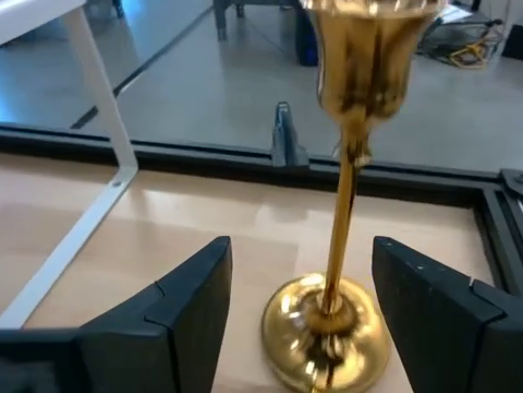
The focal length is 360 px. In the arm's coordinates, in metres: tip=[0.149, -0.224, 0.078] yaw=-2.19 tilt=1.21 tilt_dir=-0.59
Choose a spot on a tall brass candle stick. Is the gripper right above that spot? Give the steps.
Tall brass candle stick: at (325, 336)
Where the gripper would land: (309, 364)
Error right in the image ≈ 0.008 m
Error up in the image ≈ 0.011 m
Image right, in the arm's axes = (cos(yaw), sin(yaw)) = (cos(-2.19), sin(-2.19)) = (-0.580, -0.814)
Image up, in the arm's axes = (-sin(yaw), cos(yaw)) = (0.814, -0.580)
Move = error right · image right + error up · image up = 0.008 · (-0.580, -0.814) + 0.011 · (0.814, -0.580) = (0.004, -0.013) m
Target = tip + move = (0.149, -0.224) + (0.004, -0.013) = (0.153, -0.237) m
Distance to move = √(0.004² + (-0.013)²) = 0.014 m
Lined up (within 0.02 m)? 0.014 < 0.02, so yes
